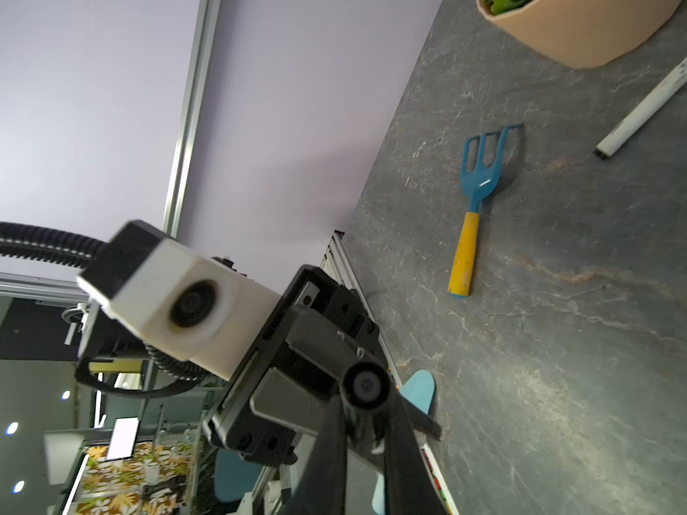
**how far the surface at (290, 145) from the surface at (412, 322)
A rough figure will do. Tell me briefly.**
I'd say 45 centimetres.

**Give me the range from the camera to the surface at (98, 229). A rough figure will do. Tell me briefly.**
Looks like 66 centimetres.

**Can you tell if the surface at (265, 30) is closer to the camera than the surface at (661, 383)? Answer yes or no.**
No

**Give an estimate of the distance between the surface at (98, 229) and the surface at (616, 28). A rough figure will do. Tell me briefly.**
approx 88 centimetres

**Compute the depth of the surface at (468, 162) in camera coordinates. A rough figure will do. Tell me briefly.**
39 centimetres, roughly.

**farther from camera: the surface at (412, 322) or the surface at (290, 145)? Tell me briefly.**
The more distant is the surface at (290, 145).

**I need the actual distance from the surface at (265, 30) to the surface at (661, 383), not the on-screen one. A rough figure will do. Tell me briefly.**
Estimated: 70 centimetres.

